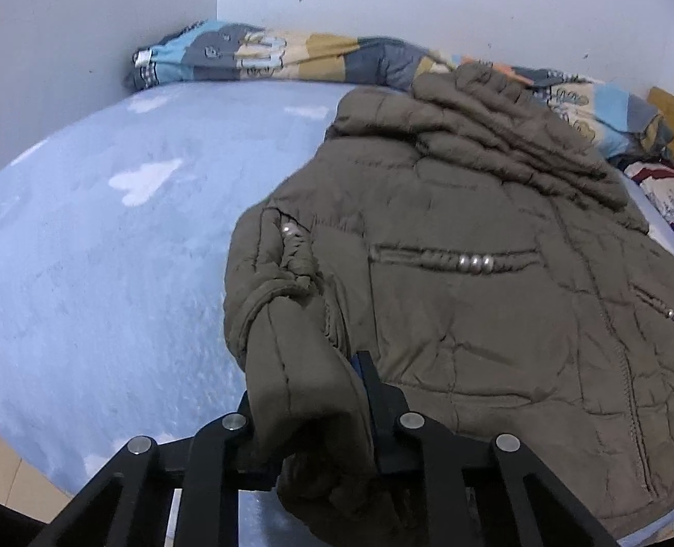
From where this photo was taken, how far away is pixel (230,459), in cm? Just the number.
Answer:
6.5
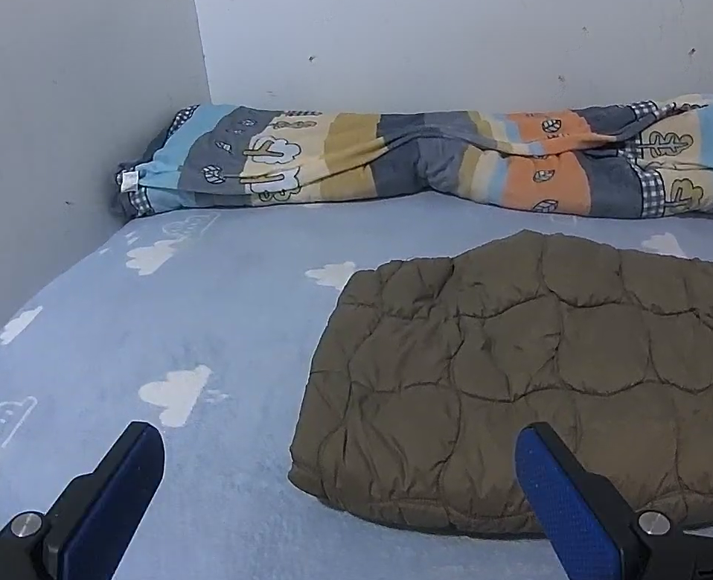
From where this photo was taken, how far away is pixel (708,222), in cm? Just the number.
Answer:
76.6
